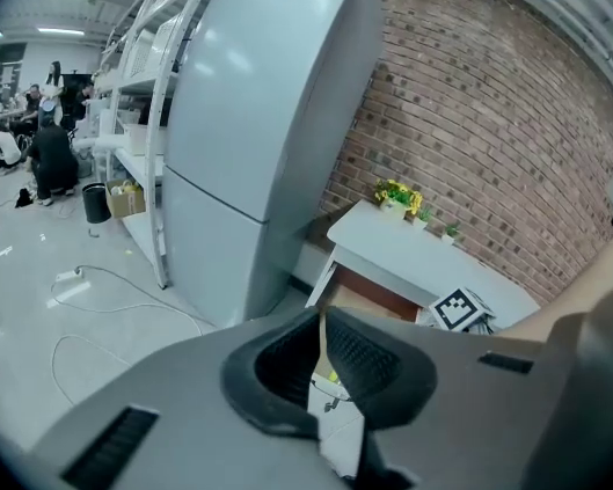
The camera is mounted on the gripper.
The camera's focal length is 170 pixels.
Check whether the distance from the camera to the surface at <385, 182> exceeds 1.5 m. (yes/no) No.
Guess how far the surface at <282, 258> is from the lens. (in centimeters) About 73.3 cm.
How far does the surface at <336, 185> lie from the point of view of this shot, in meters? About 0.897 m.
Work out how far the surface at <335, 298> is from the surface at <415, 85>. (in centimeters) About 101.8 cm.
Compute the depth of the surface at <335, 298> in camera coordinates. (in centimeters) About 55.0 cm.
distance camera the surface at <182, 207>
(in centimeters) About 53.8 cm.
